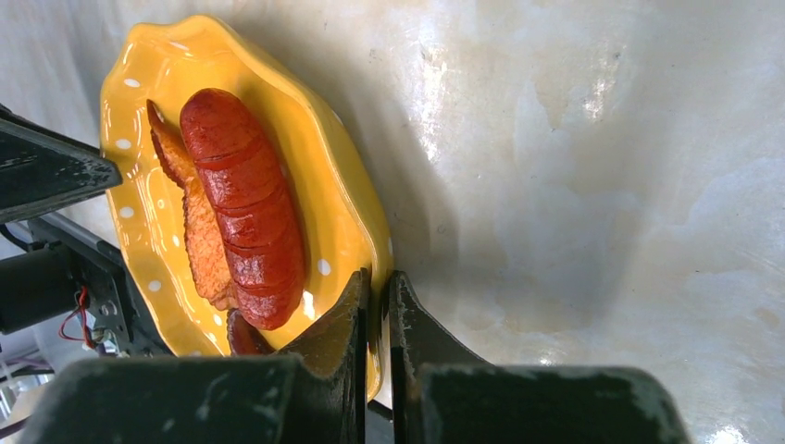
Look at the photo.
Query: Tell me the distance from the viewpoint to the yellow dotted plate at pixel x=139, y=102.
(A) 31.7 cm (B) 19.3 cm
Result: B
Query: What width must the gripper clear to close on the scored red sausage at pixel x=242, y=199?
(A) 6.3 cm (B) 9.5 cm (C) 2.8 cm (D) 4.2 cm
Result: C
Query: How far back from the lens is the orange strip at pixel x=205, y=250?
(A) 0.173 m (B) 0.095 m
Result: A
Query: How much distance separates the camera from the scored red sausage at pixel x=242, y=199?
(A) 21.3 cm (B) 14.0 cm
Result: B
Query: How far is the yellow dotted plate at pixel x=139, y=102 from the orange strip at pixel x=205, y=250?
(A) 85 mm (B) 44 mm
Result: A
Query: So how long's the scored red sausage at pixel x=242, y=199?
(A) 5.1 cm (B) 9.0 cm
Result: B
